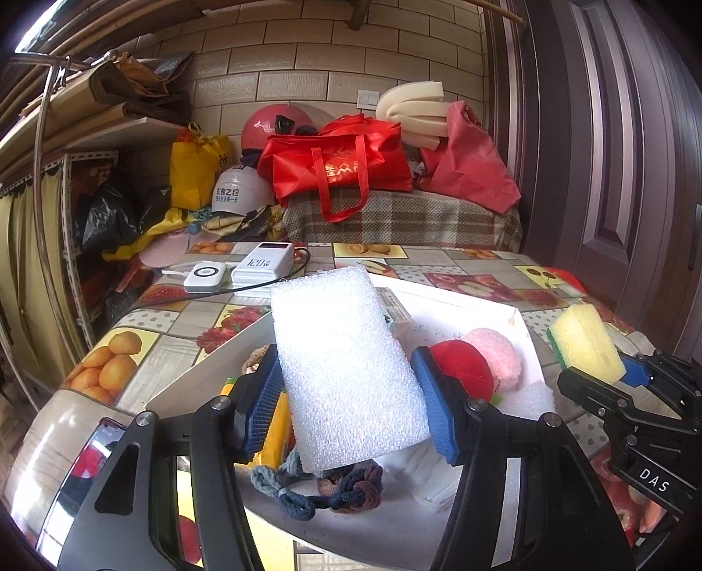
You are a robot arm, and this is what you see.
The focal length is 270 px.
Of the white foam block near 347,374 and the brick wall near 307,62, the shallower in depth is the white foam block.
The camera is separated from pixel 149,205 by 0.665 metres.
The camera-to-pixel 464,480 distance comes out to 0.049 metres.
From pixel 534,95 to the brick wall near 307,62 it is 0.849 metres.
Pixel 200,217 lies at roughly 0.740 metres from the camera.
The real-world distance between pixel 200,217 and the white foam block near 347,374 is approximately 0.828 metres.
